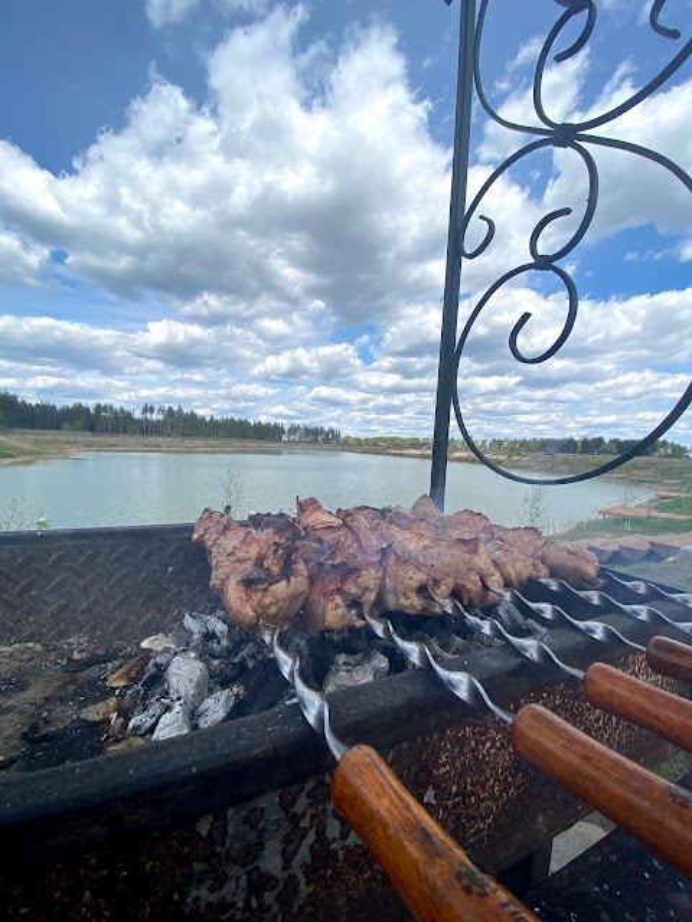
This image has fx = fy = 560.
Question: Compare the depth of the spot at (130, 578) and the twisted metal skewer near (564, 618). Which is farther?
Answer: the spot at (130, 578)

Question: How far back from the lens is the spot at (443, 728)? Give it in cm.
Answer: 38.7 cm

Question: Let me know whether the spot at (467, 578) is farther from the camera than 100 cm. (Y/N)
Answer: N

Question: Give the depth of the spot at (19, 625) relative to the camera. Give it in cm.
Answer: 68.2 cm

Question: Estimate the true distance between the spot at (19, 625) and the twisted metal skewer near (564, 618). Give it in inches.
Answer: 24.4 in

